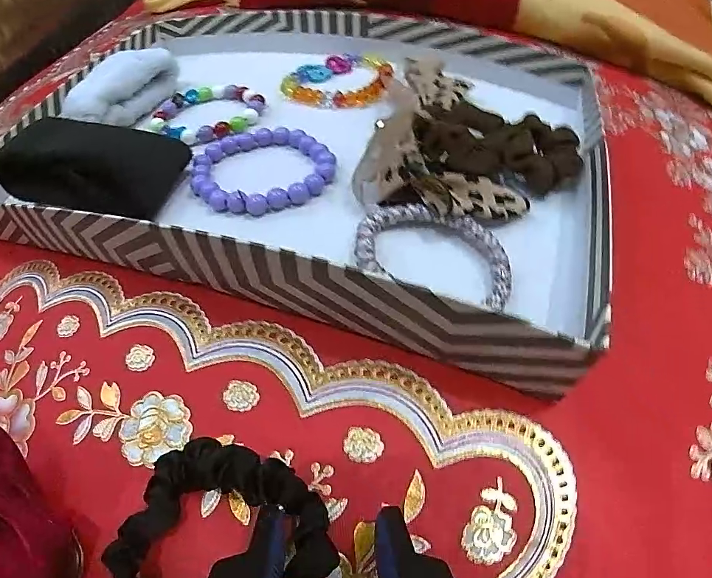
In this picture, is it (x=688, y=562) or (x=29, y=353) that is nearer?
(x=688, y=562)

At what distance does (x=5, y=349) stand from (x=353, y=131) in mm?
204

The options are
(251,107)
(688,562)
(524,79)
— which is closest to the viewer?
(688,562)

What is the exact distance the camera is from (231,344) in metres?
0.16

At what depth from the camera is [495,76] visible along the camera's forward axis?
27.4 cm

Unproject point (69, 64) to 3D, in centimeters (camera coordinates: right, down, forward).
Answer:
(-30.4, -28.0, 39.8)

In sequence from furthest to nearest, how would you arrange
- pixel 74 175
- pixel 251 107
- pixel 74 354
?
pixel 251 107, pixel 74 175, pixel 74 354

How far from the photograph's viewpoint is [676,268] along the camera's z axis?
0.19 m

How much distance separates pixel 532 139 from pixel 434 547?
178 mm

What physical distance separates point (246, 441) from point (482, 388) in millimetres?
80

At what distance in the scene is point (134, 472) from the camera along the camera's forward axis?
0.13m

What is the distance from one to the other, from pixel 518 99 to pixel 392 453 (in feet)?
0.79

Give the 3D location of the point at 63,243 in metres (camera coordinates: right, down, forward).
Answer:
(-0.133, -0.029, 0.181)

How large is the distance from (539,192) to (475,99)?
97mm

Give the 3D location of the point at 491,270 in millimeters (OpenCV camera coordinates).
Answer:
(52, -9, 170)

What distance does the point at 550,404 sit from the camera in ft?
0.47

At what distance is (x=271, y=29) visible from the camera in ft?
0.99

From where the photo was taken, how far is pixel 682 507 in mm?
118

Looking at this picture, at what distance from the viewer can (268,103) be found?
0.859 ft

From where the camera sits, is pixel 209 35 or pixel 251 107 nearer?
pixel 251 107

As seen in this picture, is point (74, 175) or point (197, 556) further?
point (74, 175)

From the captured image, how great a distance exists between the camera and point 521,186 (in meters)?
0.21

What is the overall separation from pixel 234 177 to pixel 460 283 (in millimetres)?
120
